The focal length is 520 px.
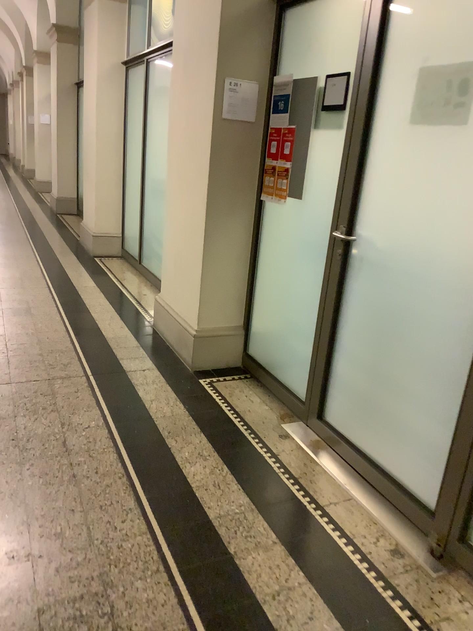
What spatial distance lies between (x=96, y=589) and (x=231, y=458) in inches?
35.3

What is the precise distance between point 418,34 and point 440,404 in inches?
55.6

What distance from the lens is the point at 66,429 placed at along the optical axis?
2.52 m

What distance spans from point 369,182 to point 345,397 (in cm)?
101

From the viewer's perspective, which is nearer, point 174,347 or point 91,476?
point 91,476

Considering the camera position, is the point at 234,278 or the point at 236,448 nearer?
the point at 236,448

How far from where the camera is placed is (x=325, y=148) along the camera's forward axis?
256cm

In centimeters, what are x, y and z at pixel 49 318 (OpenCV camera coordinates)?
(-144, 7, 403)

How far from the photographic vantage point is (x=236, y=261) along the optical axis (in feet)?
10.8

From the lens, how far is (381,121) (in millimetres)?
2207

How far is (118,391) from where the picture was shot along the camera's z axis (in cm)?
292

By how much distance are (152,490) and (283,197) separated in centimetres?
172

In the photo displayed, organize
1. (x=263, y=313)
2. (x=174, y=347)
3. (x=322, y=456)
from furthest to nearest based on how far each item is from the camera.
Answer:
(x=174, y=347), (x=263, y=313), (x=322, y=456)

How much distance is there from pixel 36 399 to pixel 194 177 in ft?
5.29

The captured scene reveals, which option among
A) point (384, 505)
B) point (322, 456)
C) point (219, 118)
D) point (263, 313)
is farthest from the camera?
point (263, 313)

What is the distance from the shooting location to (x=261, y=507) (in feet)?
6.85

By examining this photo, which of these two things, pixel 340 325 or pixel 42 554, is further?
pixel 340 325

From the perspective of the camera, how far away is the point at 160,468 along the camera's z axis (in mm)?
2273

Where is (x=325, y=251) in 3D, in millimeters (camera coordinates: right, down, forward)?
(435, -277, 2535)

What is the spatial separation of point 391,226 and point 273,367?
1.26 meters

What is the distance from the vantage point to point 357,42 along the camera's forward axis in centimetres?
227

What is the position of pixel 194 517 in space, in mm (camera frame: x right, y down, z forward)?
(-156, 799, 1996)

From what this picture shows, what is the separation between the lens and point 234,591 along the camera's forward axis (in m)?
1.68
